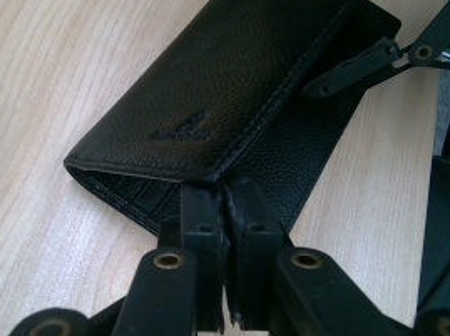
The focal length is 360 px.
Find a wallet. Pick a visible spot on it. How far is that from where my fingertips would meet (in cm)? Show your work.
Where the fingertips would meet: pixel (212, 203), depth: about 11.2 cm
Wallet: pixel (214, 119), depth: about 10.4 cm
Ahead = object depth - fingertip depth = 10.4 - 11.2 = -0.8 cm
Right of the fingertips: about 0.0 cm
Down from the fingertips: about -2.4 cm
Total distance = sqrt(ahead^2 + right^2 + down^2) = sqrt((-0.8)^2 + 0.0^2 + (-2.4)^2) = 2.5 cm
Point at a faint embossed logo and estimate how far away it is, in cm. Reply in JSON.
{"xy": [188, 132], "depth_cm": 10.8}
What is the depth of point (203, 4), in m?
0.212
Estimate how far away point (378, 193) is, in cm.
18.4
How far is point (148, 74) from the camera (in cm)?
16.7
